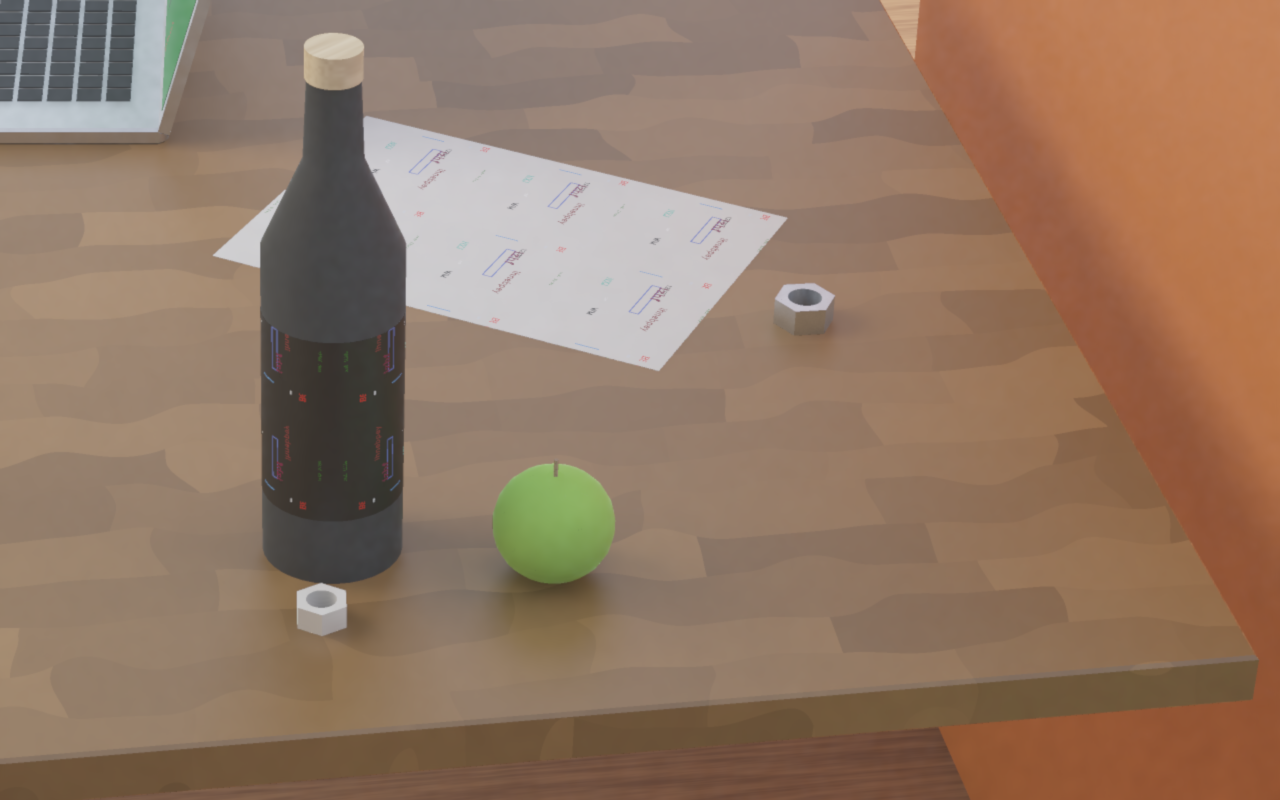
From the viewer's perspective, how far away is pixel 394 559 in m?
2.06

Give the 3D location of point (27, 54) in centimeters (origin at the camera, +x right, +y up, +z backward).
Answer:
(-40.6, 22.9, -252.7)

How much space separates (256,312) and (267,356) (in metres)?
0.30

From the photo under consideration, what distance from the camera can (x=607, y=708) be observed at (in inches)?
76.93

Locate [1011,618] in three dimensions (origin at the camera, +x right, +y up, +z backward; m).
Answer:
(0.199, -0.117, -2.040)

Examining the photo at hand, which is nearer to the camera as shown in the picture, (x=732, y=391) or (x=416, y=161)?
(x=732, y=391)

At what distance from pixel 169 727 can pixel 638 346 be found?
0.46 metres

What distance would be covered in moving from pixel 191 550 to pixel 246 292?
280mm

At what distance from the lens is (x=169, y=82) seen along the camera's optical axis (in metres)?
2.44

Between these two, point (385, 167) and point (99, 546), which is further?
point (385, 167)

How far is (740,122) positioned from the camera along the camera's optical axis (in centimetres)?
251.8

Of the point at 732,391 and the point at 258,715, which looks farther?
the point at 732,391

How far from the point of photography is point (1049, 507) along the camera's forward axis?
2.13 meters

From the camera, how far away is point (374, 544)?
2036mm

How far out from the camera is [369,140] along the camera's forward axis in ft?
8.11

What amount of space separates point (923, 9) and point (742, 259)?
646mm

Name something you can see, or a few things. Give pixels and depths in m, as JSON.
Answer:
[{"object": "nut", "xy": [804, 309], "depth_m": 2.277}]

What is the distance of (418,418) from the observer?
2.19 metres
